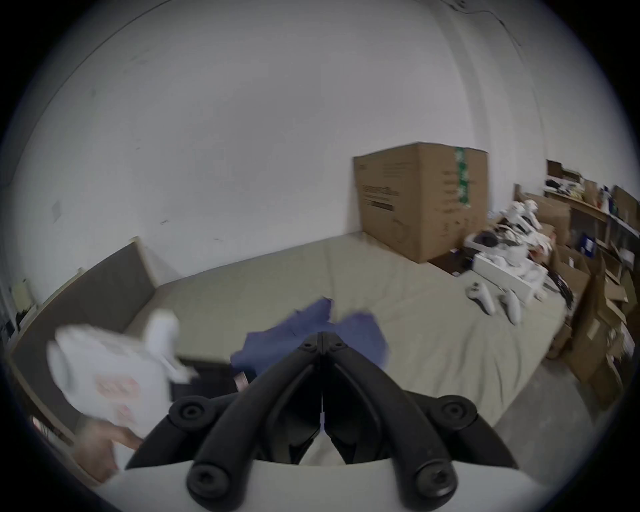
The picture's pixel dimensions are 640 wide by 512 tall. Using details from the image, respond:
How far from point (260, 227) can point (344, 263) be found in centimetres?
56.8

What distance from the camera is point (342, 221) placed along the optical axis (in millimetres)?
1232

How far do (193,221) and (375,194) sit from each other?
1.086m

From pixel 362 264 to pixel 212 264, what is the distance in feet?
3.040

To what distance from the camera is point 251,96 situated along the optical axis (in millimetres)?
803

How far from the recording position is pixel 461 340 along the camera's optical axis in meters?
0.366

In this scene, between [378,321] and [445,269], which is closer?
[378,321]

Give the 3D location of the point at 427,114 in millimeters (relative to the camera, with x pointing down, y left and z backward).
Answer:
(-1123, -851, -1067)

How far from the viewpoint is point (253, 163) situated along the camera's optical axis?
0.967 metres

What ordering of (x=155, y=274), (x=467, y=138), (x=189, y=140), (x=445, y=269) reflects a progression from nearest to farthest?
1. (x=445, y=269)
2. (x=189, y=140)
3. (x=155, y=274)
4. (x=467, y=138)

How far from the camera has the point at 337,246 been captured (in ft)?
3.568

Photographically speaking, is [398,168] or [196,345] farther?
[398,168]

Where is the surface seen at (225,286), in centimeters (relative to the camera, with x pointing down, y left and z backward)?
(15.1, 46.9, -86.0)

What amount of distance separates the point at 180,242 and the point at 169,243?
0.089 m

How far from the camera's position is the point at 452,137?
1184mm

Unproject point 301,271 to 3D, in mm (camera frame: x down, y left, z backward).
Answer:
(71, 84, -872)

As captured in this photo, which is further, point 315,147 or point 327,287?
point 315,147

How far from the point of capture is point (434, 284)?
0.603 meters

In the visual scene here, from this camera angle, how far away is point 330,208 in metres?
1.182

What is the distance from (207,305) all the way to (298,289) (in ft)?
1.401

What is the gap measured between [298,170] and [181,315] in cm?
99.4

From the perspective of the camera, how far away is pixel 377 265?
0.806m

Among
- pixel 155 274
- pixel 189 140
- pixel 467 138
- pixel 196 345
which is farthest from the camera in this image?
pixel 467 138
